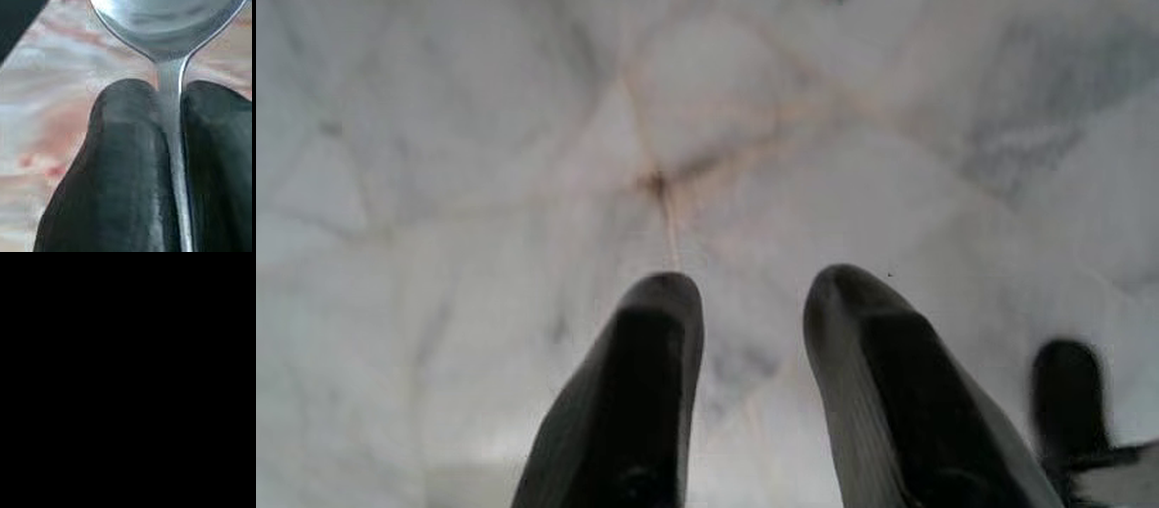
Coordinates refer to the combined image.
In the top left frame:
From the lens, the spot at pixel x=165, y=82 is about 116 millimeters away.
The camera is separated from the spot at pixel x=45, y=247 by 62 millimeters.
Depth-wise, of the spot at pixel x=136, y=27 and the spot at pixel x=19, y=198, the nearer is the spot at pixel x=136, y=27.
